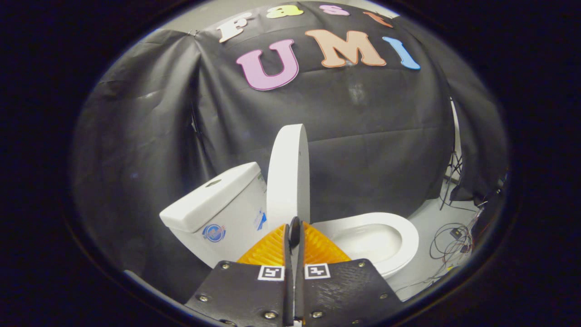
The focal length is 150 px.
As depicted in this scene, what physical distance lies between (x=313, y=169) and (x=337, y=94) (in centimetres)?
43.8

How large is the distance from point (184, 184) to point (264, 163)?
423 millimetres

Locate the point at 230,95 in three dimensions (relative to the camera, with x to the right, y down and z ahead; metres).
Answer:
(-0.338, -0.447, 0.643)

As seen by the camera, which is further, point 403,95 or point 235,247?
point 403,95

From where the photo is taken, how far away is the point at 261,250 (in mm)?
91

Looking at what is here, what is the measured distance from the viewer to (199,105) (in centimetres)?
55.1

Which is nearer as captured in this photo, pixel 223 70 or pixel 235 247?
pixel 235 247

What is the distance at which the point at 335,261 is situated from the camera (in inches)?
2.98

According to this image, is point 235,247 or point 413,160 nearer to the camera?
point 235,247

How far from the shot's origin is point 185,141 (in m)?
0.49

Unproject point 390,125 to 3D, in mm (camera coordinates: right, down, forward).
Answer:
(473, -250, 591)

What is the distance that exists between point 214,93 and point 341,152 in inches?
29.26

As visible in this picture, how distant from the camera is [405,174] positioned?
2.117 feet

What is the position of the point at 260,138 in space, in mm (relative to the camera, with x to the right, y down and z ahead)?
(-171, -177, 722)

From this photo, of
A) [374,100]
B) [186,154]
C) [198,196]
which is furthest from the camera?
[374,100]

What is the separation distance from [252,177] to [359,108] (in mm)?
585

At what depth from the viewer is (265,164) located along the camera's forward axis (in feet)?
2.52

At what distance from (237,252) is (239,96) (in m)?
0.77

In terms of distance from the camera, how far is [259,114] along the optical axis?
678 mm

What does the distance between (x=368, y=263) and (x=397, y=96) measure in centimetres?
82.2

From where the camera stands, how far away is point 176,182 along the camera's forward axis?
0.44m

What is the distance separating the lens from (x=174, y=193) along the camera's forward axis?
42.3cm

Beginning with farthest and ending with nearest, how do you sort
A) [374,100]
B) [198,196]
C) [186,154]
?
[374,100], [186,154], [198,196]
